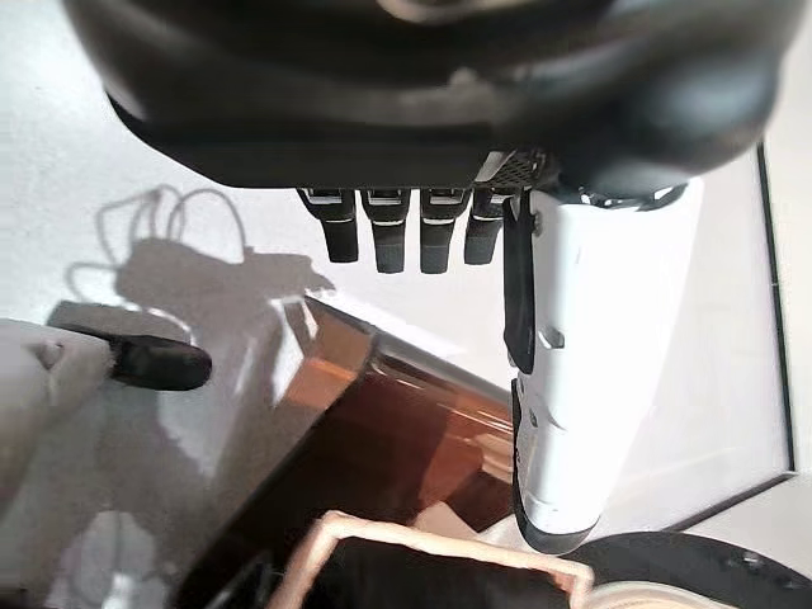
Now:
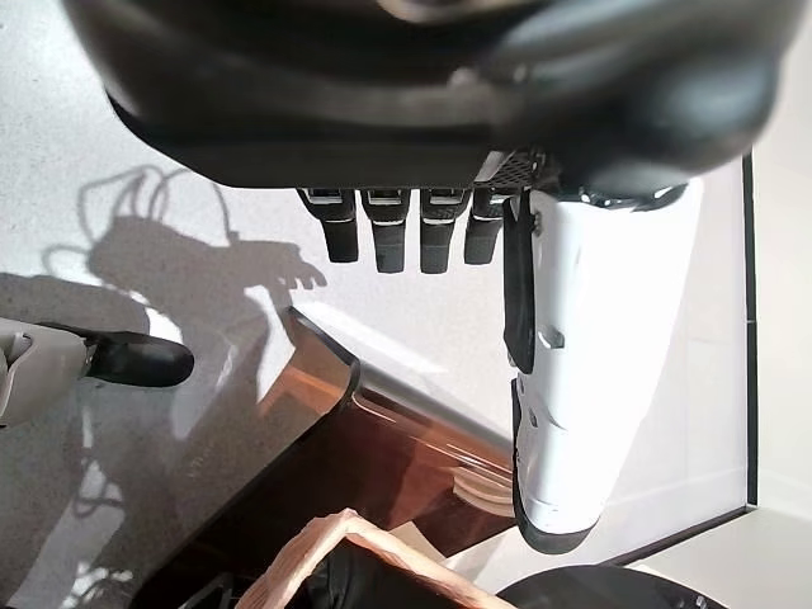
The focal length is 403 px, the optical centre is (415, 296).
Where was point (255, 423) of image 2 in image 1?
[280, 415]
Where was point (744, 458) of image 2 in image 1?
[779, 425]
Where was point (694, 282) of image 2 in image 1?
[714, 247]
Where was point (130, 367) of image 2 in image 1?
[151, 368]
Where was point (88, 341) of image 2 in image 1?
[111, 345]
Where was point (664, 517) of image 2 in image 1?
[699, 488]
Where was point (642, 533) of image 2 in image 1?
[678, 505]
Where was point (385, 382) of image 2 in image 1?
[405, 349]
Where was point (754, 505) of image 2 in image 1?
[793, 472]
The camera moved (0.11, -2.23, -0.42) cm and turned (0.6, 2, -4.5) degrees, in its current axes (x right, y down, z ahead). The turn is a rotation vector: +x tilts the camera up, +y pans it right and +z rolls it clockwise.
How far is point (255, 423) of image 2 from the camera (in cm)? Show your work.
In image 1: (280, 415)
Lens distortion: small
Without the rotation = (280, 415) rotated by (-0.6, -2, 4.5) degrees = (254, 409)
Shift in y = 409 - 423 = -14 px
Pixels from centre = 409 - 296 = 113 px
Depth = (focal length * move down - pixels from centre * move ahead) / shift = (403 * (-2.23) - 113 * (-0.42)) / (-14) = (-898.69 - (-47.46)) / (-14) = -851.23 / (-14) = 60.8 cm
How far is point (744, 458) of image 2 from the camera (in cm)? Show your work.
In image 1: (779, 425)
Lens distortion: small
Without the rotation = (779, 425) rotated by (-0.6, -2, 4.5) degrees = (745, 453)
Shift in y = 453 - 458 = -5 px, too small to triangulate
Depth by eye ≈ 138.3 cm
